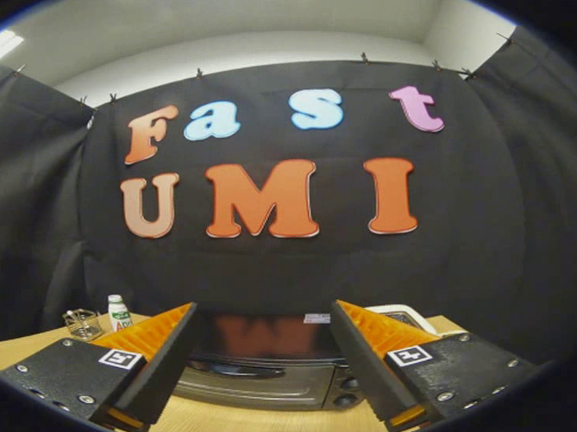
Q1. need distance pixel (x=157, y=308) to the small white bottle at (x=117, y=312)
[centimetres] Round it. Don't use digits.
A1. forty-five centimetres

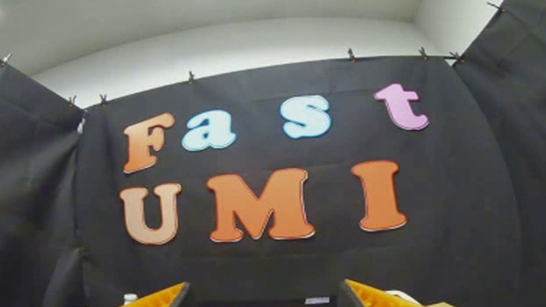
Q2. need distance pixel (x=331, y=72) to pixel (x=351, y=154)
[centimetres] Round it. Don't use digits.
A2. forty-four centimetres

